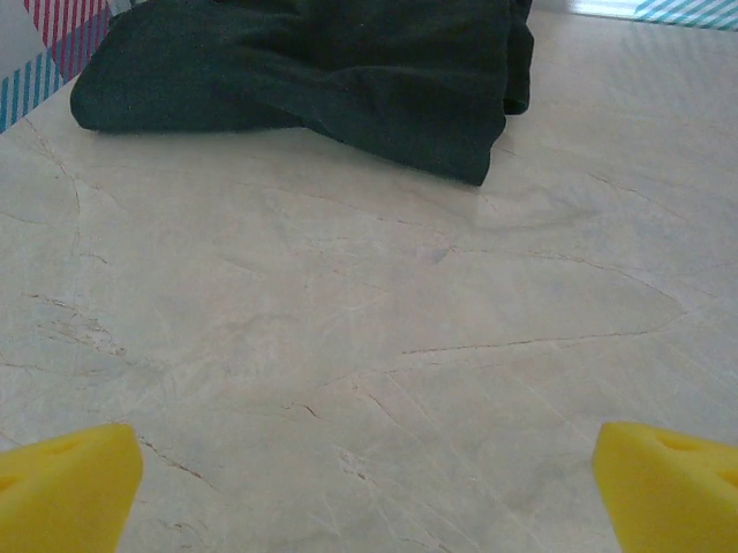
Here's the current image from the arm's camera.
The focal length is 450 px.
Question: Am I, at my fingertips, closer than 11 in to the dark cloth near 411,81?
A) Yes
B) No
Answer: A)

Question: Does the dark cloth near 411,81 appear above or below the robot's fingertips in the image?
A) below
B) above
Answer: B)

